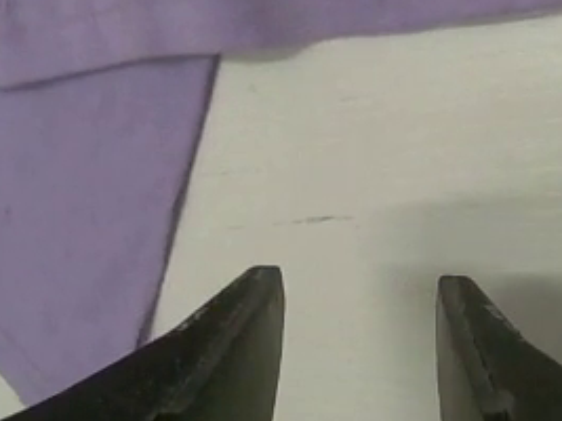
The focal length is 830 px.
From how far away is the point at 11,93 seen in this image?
9.80 inches

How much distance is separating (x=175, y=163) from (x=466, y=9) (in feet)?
0.296

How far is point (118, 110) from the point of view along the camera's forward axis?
0.222 meters

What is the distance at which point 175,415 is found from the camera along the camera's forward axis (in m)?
0.087

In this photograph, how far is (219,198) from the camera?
20.8 cm

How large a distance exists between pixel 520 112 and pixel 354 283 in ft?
0.191

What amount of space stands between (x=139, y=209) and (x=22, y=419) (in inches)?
5.60

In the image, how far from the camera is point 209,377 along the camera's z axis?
0.100 metres

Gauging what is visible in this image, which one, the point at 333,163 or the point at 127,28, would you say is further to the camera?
the point at 127,28

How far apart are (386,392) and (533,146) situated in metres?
0.072

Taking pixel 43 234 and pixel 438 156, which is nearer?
pixel 438 156

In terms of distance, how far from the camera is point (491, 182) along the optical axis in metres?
0.161

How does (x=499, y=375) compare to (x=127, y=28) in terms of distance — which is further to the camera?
(x=127, y=28)

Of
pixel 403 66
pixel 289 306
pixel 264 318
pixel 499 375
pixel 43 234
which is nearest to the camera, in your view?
pixel 499 375

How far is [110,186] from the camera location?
0.232m

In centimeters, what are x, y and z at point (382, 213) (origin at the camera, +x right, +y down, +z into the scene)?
(2.2, 0.1, 18.0)

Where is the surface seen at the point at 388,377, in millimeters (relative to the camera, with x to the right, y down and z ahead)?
(25, 39, 191)

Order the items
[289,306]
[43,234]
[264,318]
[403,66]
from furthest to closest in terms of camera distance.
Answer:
[43,234]
[289,306]
[403,66]
[264,318]

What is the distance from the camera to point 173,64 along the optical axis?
20.5cm

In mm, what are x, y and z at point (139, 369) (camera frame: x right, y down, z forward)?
(-16, 19, 101)

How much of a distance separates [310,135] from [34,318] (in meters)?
0.131

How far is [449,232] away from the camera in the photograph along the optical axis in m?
0.170

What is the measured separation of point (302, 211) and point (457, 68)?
0.176ft
